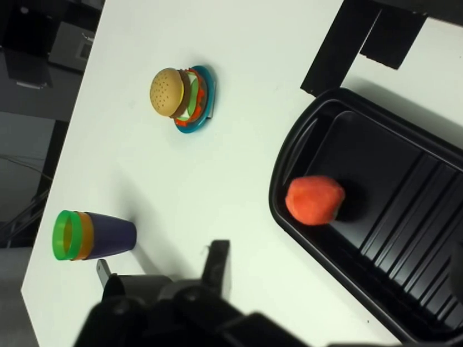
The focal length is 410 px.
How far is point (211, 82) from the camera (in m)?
0.584
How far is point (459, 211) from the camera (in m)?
0.336
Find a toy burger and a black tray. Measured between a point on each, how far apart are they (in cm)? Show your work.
Toy burger: pixel (182, 89), depth ≈ 56.1 cm
Black tray: pixel (429, 199), depth ≈ 35.6 cm
Difference across the image ≈ 29.6 cm
Depth difference = 56.1 - 35.6 = 20.5 cm
Distance = √(difference across the image² + depth difference²) = √(29.6² + 20.5²) = 36.0 cm
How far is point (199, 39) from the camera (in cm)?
62.1
